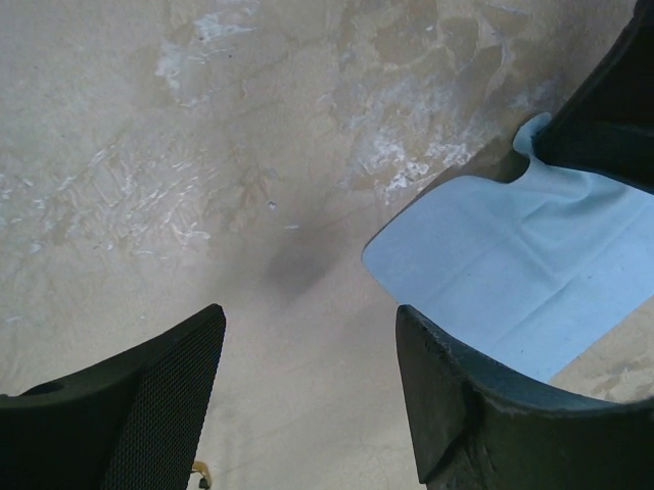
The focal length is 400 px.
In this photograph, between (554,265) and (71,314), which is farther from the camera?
(554,265)

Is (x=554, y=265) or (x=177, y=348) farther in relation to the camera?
(x=554, y=265)

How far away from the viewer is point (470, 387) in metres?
0.076

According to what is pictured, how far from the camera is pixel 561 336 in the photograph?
22.0cm

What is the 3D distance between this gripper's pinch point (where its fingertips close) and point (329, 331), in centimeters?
5.6

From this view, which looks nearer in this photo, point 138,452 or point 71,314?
point 138,452

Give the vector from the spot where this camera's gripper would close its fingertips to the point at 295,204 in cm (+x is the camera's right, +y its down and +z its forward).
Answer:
(-0.8, -4.4, 2.7)

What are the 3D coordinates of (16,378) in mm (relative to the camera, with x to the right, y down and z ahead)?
(-152, 63, 190)

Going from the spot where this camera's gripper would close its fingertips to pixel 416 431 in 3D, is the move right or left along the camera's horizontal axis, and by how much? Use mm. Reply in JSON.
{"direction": "right", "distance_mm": 33}

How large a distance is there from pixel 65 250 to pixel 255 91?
10.7 centimetres

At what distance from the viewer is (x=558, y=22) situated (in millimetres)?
160

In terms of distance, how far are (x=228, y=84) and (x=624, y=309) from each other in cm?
23.5

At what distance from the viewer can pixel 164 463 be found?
0.093 metres

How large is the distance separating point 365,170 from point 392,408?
13.6cm

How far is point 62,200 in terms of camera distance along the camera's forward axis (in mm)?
163

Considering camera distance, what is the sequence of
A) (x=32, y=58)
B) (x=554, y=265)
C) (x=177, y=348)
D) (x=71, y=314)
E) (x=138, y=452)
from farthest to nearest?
(x=554, y=265), (x=71, y=314), (x=32, y=58), (x=177, y=348), (x=138, y=452)

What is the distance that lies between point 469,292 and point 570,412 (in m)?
0.164

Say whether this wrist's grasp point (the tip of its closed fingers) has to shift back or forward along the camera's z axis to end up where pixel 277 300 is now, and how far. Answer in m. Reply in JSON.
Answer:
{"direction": "forward", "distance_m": 0.043}

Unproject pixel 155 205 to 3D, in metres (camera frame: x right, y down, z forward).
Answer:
(-0.075, -0.018, 0.168)

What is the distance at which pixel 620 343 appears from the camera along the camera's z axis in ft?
0.747

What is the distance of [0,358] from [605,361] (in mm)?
321

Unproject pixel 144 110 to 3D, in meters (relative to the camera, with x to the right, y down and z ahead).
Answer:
(-0.073, -0.054, 0.154)

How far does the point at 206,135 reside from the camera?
16.0cm

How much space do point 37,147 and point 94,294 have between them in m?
0.066

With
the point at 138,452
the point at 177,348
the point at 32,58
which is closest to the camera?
the point at 138,452

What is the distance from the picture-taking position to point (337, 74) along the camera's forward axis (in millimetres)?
158

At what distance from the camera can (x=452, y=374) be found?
3.33 inches
